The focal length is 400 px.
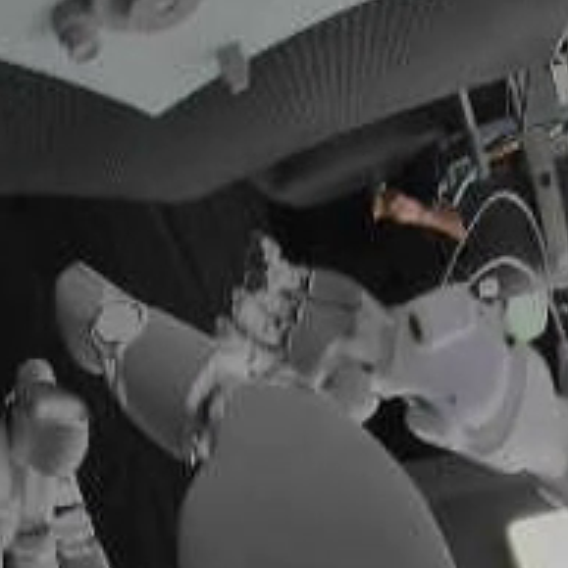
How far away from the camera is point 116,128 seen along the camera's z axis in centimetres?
33.0

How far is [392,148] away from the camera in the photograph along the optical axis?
149.0 centimetres

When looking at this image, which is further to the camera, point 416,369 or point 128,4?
point 416,369

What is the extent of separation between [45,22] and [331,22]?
0.218 meters

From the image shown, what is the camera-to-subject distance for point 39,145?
279 millimetres

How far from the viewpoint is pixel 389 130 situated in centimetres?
145.8

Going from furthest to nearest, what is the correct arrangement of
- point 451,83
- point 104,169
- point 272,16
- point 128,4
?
point 451,83 > point 104,169 > point 272,16 > point 128,4

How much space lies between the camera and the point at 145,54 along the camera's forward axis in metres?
0.239

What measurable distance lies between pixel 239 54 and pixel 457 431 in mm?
274

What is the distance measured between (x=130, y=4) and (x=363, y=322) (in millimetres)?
229

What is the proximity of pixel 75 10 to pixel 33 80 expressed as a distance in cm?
6.9

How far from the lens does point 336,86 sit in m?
0.474

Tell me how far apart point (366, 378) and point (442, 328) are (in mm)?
64

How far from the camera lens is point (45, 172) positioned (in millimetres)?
337

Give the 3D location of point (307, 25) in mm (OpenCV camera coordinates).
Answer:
(26, -156, 297)

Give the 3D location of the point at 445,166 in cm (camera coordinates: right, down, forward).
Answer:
(62.7, -37.3, 154.6)

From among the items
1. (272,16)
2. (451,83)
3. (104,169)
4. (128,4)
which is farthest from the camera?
(451,83)

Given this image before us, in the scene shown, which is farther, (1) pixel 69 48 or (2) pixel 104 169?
(2) pixel 104 169

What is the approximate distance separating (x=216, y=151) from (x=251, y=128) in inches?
2.58

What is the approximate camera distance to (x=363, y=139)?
1477 millimetres

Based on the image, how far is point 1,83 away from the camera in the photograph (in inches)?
7.17

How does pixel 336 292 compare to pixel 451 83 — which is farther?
pixel 451 83

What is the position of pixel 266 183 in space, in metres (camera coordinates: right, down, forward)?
(-0.056, -0.295, 1.507)
